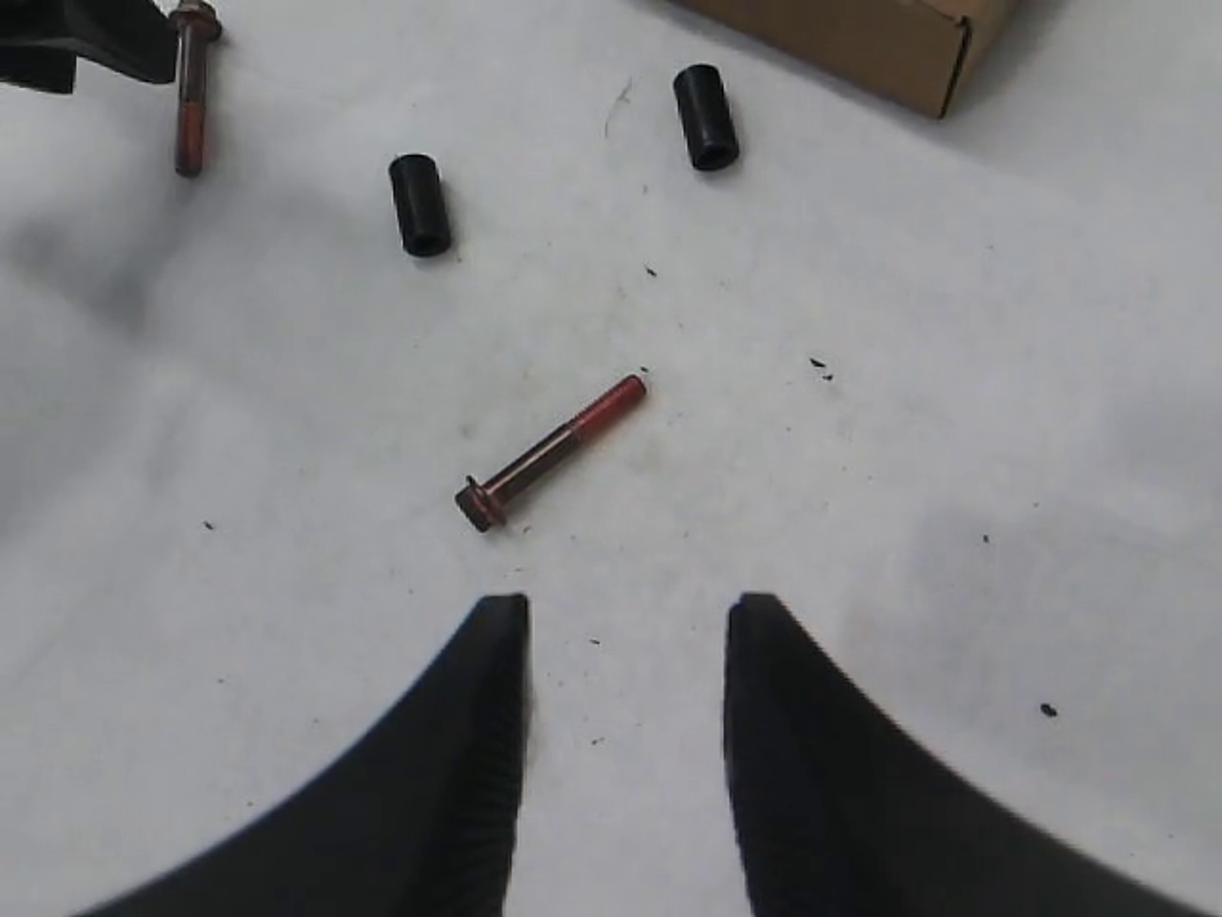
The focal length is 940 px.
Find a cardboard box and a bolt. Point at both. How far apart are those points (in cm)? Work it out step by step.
Cardboard box: at (905, 48), depth: about 32.0 cm
Bolt: at (485, 501), depth: about 31.0 cm
Offset in the image plane: about 20.7 cm
Depth offset = 32.0 - 31.0 = 1.0 cm
Straight-line distance = sqrt(offset in the image plane^2 + depth offset^2) = sqrt(20.7^2 + 1.0^2) = 20.7 cm
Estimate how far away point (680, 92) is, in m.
0.351
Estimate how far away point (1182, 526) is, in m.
0.296
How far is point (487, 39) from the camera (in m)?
0.380
